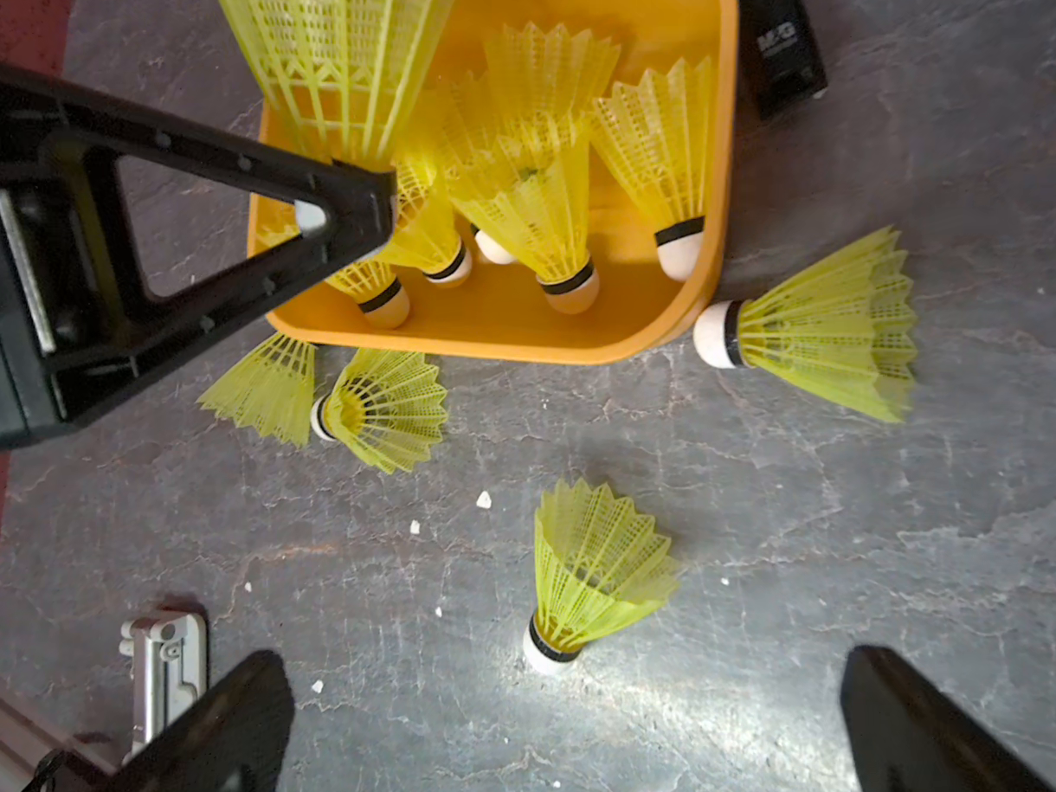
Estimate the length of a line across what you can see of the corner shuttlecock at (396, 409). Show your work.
Real span ≈ 6.1 cm
Endpoints: (339, 378), (442, 435)
Apparent span = √((442 − 339)² + (435 − 378)²) = 118 px
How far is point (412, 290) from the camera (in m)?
0.34
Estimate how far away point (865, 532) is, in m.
0.23
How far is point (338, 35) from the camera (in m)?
0.13
